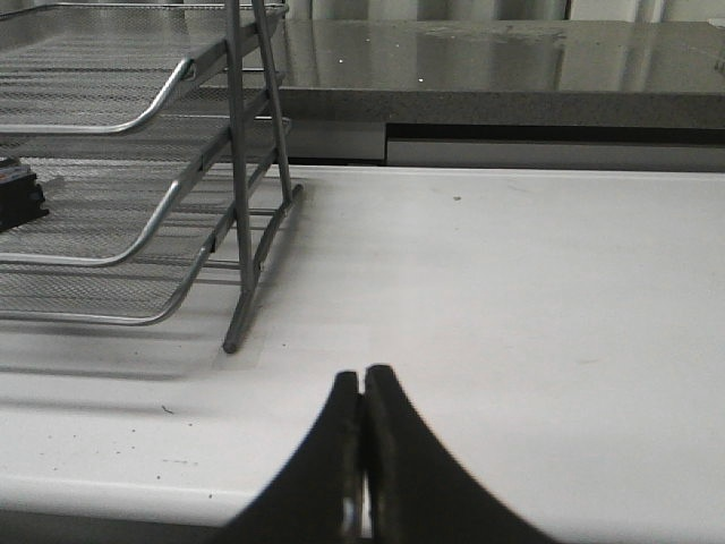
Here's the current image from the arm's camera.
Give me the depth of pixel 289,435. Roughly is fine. I'd say 33 cm.
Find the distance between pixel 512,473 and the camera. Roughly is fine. About 30 cm.
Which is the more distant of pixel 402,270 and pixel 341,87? The farther one is pixel 341,87.
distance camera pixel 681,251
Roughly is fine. Around 51 cm.
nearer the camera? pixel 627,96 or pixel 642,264 Should be pixel 642,264.
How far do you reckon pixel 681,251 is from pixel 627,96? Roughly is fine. Estimated: 20 cm.
